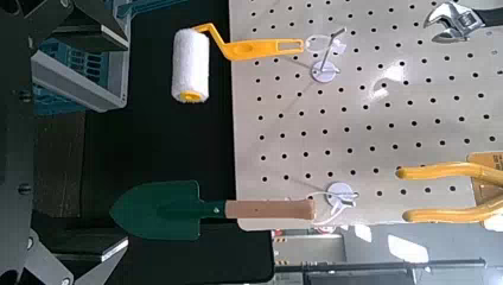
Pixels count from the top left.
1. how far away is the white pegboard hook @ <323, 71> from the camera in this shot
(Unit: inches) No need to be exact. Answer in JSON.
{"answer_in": 14}
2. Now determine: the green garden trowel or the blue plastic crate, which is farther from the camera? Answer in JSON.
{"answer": "blue plastic crate"}
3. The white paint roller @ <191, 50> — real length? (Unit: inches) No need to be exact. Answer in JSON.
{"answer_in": 3}
